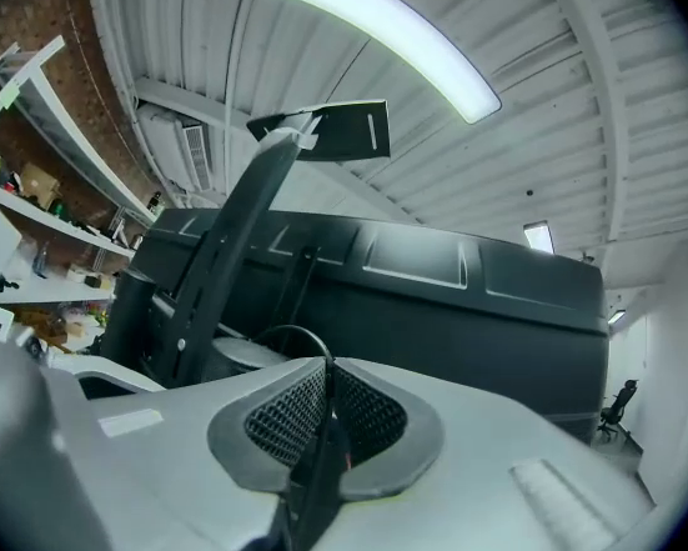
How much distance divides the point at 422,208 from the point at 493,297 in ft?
6.461

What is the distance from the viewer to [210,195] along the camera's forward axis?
2421 mm

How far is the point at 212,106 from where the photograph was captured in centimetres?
99.7

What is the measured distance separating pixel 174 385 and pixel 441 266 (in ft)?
1.089

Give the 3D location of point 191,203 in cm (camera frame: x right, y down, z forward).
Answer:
(-254.9, -118.8, 246.8)

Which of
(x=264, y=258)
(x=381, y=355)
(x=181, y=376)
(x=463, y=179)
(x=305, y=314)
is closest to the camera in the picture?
(x=181, y=376)

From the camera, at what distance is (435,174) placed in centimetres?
141.9

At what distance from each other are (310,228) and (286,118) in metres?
0.184

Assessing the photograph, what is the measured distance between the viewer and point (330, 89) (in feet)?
2.988

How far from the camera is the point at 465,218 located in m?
1.834

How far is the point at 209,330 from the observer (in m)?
0.139

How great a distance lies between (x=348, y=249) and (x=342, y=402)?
20.3 cm

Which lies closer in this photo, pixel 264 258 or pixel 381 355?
pixel 381 355

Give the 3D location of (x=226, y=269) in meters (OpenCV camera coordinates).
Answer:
(-0.102, -0.004, 0.147)

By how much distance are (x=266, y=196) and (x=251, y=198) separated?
0.015 m

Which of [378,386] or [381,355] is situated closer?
[378,386]

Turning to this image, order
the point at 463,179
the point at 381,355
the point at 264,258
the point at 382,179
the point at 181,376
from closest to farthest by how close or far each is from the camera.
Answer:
the point at 181,376
the point at 381,355
the point at 264,258
the point at 463,179
the point at 382,179

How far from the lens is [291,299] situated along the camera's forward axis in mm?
229

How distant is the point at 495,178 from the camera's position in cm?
123.1

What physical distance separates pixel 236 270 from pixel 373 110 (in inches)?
10.85

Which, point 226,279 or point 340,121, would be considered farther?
point 340,121

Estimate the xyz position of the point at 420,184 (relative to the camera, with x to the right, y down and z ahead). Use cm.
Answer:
(71.8, -83.6, 158.2)

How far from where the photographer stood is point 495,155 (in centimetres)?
104.8
